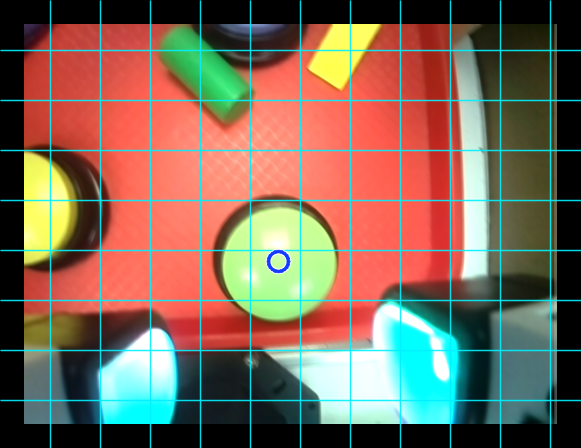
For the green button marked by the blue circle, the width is 3.1 in.
